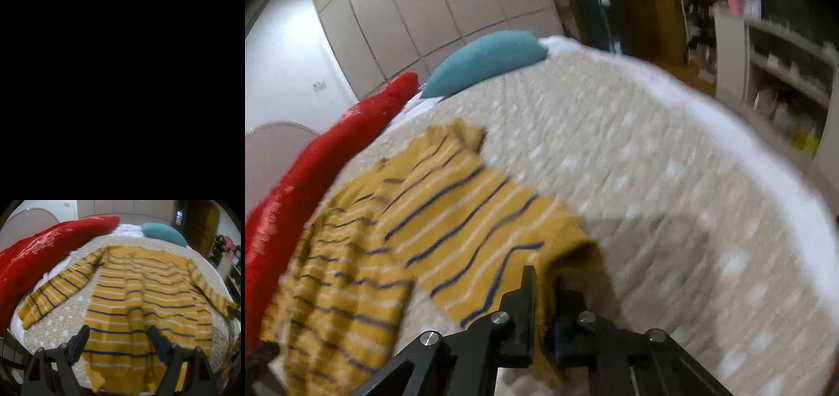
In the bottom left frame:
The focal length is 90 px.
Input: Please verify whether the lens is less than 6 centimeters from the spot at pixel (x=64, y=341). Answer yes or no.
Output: no
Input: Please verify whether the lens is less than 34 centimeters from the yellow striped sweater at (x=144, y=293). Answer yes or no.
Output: yes
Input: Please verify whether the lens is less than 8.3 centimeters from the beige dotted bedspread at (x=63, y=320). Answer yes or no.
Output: no
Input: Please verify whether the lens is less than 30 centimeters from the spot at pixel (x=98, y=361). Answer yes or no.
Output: yes
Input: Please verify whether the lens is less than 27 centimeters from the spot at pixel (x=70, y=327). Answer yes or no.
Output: yes
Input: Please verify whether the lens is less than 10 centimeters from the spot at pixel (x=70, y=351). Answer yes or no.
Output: yes
